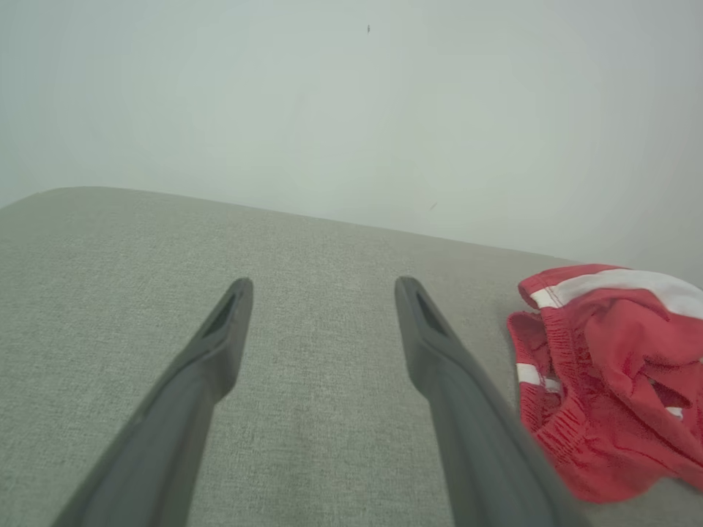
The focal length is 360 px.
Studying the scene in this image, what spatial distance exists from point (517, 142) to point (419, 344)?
2.111 feet

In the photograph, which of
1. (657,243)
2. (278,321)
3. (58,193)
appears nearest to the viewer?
(278,321)

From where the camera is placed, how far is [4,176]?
564 millimetres

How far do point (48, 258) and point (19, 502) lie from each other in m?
0.207

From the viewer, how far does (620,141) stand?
2.110 ft

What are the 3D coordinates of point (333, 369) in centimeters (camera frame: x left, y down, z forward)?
(1.2, 7.3, 24.0)

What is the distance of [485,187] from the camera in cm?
66.1

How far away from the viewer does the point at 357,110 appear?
1.906 feet

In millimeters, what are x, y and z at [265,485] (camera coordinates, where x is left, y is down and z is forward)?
(44, 115, 174)

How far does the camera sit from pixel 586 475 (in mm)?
197

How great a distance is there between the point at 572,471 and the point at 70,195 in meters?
0.539

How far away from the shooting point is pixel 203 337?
0.080 meters

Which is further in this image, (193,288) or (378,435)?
(193,288)

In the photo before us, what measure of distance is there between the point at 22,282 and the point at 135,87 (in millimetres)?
412

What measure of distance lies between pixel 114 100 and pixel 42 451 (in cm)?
56.0

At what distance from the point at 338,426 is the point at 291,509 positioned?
0.052 m

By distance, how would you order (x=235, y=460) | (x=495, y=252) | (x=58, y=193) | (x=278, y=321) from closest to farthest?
(x=235, y=460) < (x=278, y=321) < (x=58, y=193) < (x=495, y=252)

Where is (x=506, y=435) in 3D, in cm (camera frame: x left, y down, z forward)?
(-2.7, 3.0, 6.2)

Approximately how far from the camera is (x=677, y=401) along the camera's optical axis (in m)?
0.205

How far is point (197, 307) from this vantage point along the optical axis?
0.856 feet

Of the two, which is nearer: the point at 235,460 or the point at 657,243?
the point at 235,460

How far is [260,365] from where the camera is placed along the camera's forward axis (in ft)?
0.754

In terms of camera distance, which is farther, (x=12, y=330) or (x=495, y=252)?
(x=495, y=252)
